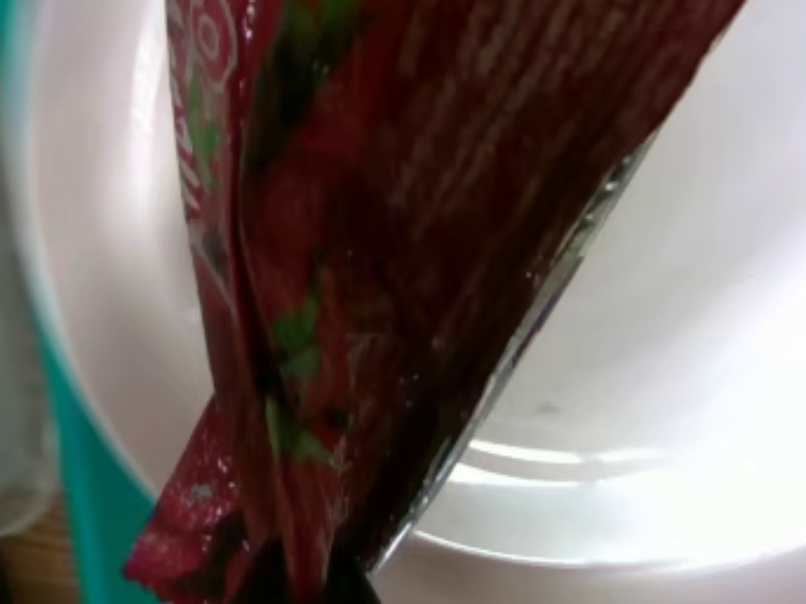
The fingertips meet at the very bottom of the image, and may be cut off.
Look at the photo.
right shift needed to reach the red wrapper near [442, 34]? yes
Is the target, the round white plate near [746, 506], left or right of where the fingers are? My answer: right.
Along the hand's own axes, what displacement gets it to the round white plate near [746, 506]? You'd move 0.083 m to the right, 0.024 m down and 0.040 m forward.
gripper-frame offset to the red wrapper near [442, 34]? In the gripper's own frame, the offset from the fingertips to the red wrapper near [442, 34] is 0.017 m to the right, 0.061 m up and 0.028 m forward.
